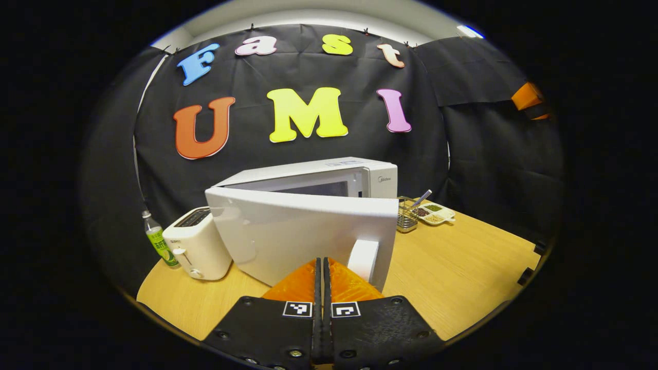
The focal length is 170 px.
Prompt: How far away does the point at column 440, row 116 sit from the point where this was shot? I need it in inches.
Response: 30.5

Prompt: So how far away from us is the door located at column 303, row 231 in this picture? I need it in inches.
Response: 6.2

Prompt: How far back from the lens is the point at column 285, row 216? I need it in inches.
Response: 6.3

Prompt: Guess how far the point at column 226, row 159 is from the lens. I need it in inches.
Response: 22.0

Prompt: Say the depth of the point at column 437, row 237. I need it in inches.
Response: 15.1

